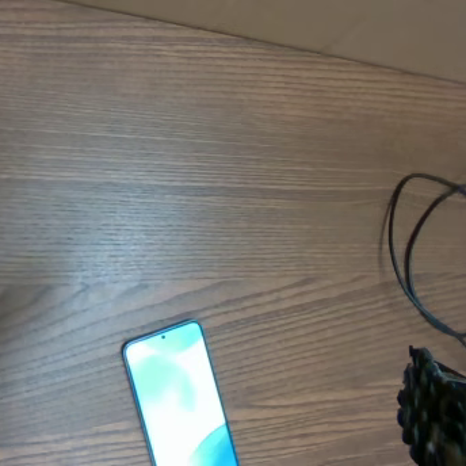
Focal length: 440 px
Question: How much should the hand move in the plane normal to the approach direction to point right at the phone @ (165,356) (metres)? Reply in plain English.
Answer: The in-plane displacement from the gripper axis to the phone @ (165,356) amounts to 0.029 meters to the left and 0.206 meters down.

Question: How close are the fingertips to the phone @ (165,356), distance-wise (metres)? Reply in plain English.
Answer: Right now, the phone is 0.309 meters from the gripper tips.

